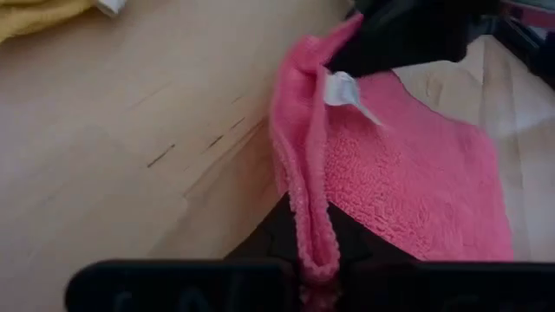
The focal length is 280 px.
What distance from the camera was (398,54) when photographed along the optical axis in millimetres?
154

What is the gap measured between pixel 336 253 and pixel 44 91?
95 mm

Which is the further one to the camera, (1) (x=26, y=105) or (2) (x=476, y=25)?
(2) (x=476, y=25)

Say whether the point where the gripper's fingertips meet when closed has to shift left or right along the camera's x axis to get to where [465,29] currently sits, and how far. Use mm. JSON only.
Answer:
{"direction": "right", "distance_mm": 90}

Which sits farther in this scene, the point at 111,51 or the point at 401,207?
the point at 401,207

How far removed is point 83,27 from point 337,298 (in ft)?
0.394

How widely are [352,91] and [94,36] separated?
4.31 inches

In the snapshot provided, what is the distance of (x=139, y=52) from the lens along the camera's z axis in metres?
0.104

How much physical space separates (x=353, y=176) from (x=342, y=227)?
2.62 inches

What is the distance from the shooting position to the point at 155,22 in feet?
0.373

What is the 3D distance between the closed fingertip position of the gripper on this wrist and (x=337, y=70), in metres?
0.082

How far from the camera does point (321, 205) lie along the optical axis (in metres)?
0.089

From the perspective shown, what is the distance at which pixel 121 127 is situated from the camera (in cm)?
9.0

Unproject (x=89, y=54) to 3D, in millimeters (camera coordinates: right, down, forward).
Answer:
(-64, -36, 94)

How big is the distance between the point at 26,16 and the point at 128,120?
0.045 m

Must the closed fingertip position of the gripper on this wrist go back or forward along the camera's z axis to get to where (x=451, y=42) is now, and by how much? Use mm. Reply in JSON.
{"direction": "forward", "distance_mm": 44}

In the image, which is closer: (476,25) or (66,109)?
(66,109)

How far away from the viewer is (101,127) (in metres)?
0.086

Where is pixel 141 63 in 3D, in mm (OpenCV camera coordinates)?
(-51, -35, 103)

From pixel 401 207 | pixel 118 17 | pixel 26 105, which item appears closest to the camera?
pixel 26 105

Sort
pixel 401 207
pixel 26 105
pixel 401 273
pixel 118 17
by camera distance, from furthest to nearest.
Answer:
1. pixel 401 207
2. pixel 118 17
3. pixel 26 105
4. pixel 401 273

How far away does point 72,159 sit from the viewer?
79 mm

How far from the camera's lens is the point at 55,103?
0.083 m

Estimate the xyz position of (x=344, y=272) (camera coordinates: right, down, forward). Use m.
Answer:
(0.014, 0.025, 0.061)

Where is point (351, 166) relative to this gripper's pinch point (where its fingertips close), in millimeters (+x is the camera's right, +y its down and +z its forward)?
(25, -15, 29)

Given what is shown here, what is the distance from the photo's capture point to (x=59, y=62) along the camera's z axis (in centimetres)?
8.9
